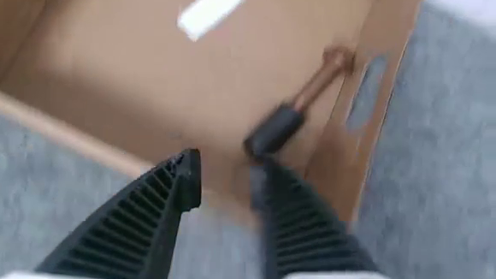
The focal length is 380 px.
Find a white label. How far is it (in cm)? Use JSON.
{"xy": [203, 14], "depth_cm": 24.3}
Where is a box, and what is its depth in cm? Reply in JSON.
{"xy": [67, 42], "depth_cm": 22.6}
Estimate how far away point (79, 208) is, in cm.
20.4
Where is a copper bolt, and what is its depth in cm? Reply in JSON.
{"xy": [337, 56], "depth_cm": 23.2}
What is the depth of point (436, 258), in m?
0.222
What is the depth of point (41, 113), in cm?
21.3
